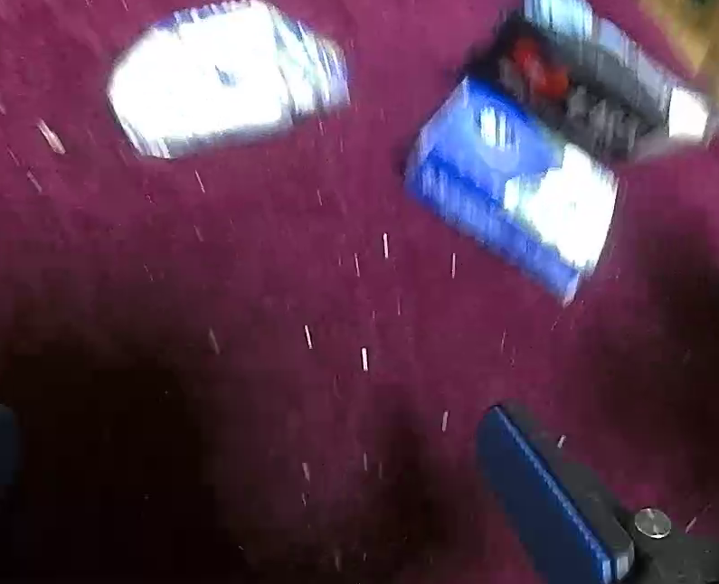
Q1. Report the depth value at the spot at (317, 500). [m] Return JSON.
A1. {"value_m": 0.13}

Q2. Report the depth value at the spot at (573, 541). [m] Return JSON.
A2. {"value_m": 0.08}

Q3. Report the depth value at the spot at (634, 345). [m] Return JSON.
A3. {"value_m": 0.20}

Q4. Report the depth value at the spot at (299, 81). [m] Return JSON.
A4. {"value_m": 0.19}

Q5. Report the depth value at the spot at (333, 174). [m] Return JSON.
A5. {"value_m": 0.19}

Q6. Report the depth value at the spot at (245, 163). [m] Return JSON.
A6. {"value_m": 0.18}

